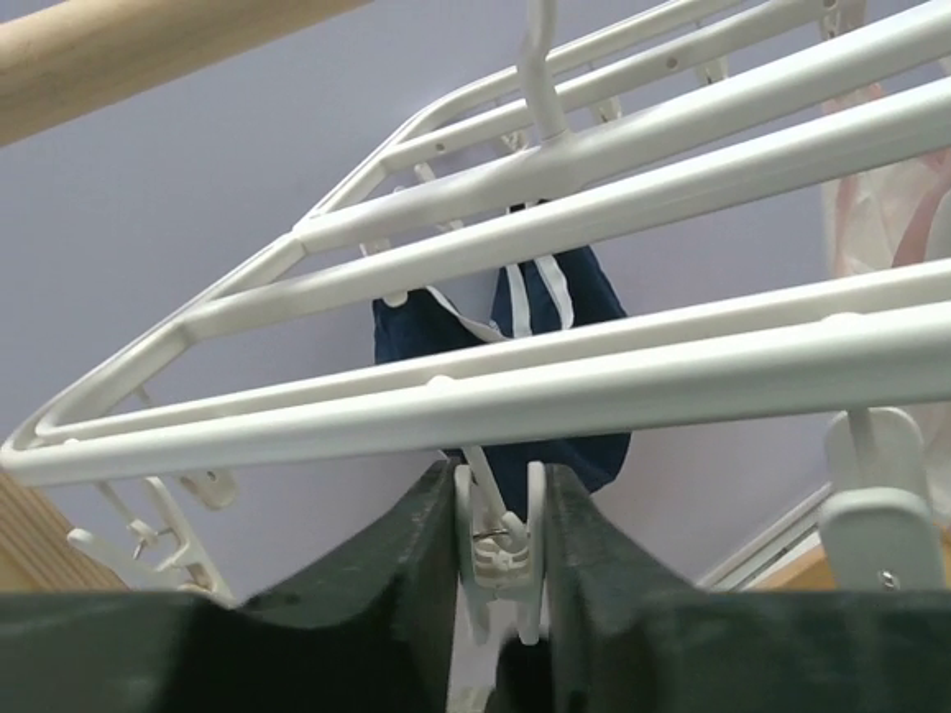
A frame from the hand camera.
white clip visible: Yep
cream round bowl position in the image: No cream round bowl in this image
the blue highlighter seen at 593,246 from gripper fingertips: No blue highlighter visible
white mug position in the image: Not in the image
